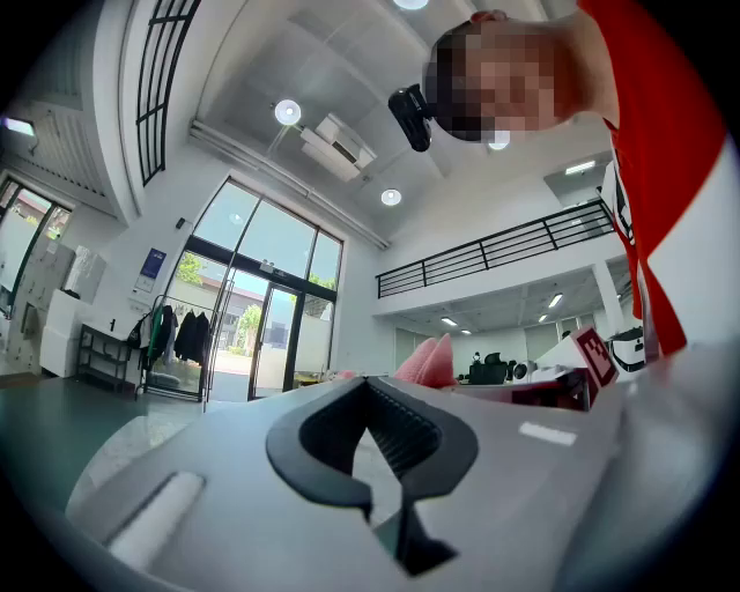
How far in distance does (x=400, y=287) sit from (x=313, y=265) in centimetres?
256.9

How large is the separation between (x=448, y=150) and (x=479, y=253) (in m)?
3.318

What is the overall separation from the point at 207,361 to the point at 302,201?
4.187 meters

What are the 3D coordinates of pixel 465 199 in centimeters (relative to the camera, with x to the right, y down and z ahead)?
(293.5, -275.6, 435.9)

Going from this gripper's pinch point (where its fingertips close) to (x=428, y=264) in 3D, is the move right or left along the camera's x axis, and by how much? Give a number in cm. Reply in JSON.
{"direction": "right", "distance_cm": 175.5}

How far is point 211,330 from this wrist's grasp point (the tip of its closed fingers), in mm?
3633

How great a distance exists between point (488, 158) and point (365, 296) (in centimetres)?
592.8

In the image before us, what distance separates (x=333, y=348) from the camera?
13.934ft

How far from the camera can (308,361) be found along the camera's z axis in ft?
12.410

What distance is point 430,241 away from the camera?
4848 mm

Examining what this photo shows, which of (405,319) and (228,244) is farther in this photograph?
(405,319)

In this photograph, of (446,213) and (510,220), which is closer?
(510,220)

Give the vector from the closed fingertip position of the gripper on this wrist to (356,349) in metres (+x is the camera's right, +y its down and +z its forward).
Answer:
(-0.244, 1.488, 4.493)

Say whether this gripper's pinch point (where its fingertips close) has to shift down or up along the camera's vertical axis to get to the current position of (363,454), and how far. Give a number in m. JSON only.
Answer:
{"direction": "down", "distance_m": 0.559}

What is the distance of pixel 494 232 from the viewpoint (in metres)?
3.637

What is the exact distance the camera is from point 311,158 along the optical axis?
399.2cm

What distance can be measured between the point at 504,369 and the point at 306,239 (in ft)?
16.830

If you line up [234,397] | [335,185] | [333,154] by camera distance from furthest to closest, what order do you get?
1. [335,185]
2. [333,154]
3. [234,397]

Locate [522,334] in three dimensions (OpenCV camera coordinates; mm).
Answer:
(6186, 1649, 5441)

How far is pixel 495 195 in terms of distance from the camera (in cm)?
375.5

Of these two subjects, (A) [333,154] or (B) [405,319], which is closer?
(A) [333,154]

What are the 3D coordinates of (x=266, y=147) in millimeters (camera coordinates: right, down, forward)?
(-2549, -3771, 3361)

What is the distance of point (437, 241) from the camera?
4.694 m

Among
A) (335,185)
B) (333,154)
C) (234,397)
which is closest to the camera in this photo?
(234,397)

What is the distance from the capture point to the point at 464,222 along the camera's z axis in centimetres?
425.5

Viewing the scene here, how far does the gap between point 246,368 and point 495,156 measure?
8540 millimetres

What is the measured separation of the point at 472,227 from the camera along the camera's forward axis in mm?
4066
